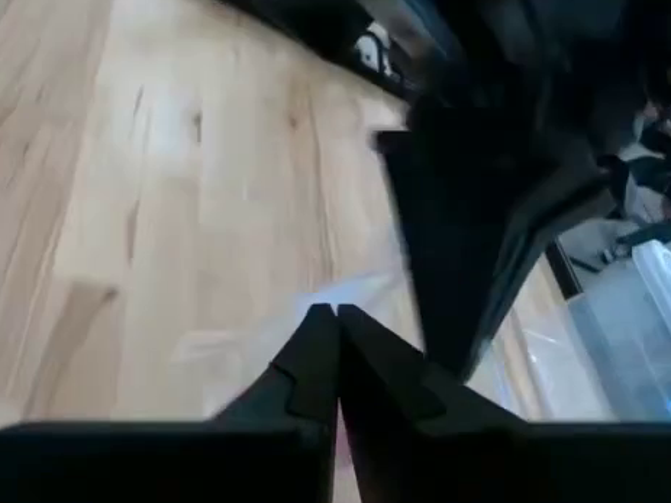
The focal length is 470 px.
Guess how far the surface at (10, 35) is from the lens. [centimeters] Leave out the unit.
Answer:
32.2
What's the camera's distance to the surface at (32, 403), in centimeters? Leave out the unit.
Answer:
21.9
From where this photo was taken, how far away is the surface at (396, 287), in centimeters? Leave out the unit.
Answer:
45.4
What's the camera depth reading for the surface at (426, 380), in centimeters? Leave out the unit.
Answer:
7.1
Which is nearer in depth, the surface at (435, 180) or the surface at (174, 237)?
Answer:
surface at (435, 180)
